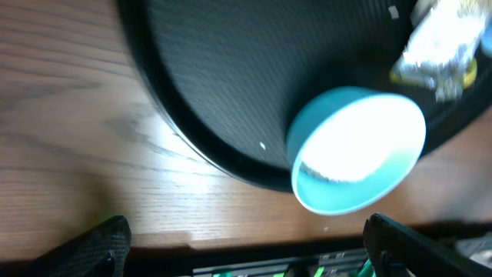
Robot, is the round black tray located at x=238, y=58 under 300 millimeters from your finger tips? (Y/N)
Y.

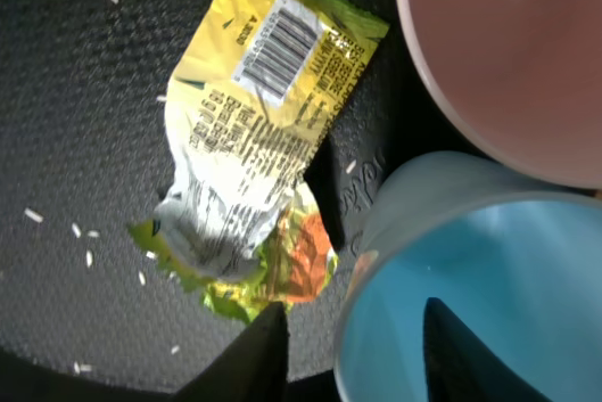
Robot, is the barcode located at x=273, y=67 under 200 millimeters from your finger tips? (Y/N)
Y.

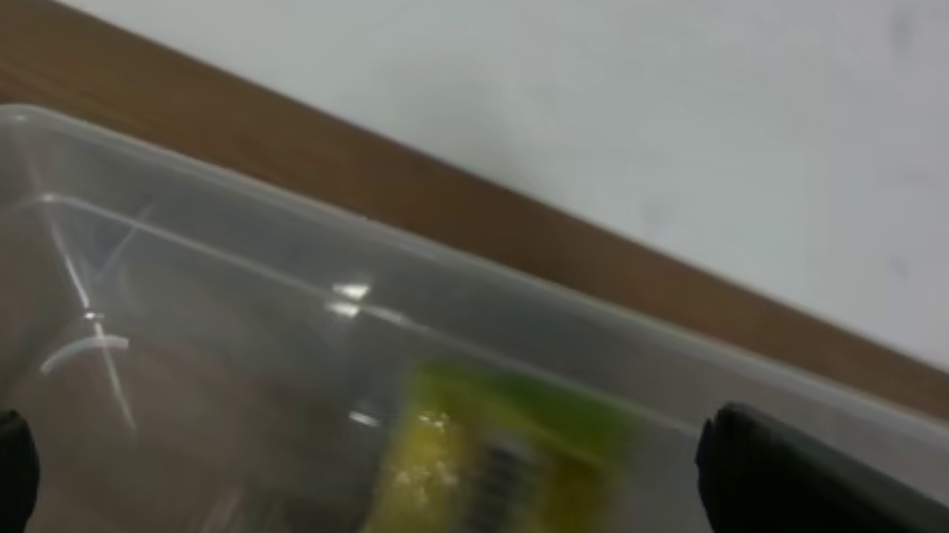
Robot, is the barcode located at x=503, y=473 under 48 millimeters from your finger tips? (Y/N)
N.

